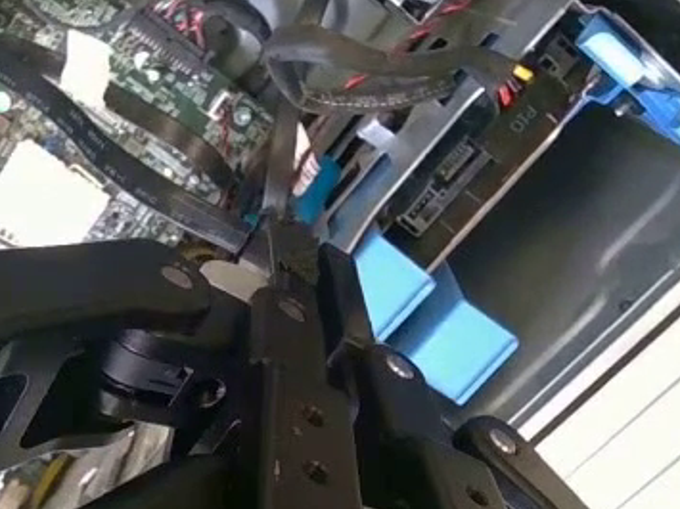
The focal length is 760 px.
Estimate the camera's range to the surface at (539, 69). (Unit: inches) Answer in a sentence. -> The camera is separated from the surface at (539, 69) by 7.3 in.
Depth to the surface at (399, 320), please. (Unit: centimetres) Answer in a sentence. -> From the lens, the surface at (399, 320) is about 20.8 cm away.
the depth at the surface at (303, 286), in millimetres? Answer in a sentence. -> In this image, the depth of the surface at (303, 286) is roughly 135 mm.
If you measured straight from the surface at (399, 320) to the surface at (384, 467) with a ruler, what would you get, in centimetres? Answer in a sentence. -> The real-world distance between the surface at (399, 320) and the surface at (384, 467) is approximately 10.6 cm.
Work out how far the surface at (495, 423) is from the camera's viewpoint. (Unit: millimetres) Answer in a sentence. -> In camera coordinates, the surface at (495, 423) has a depth of 121 mm.
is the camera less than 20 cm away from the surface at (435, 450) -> yes
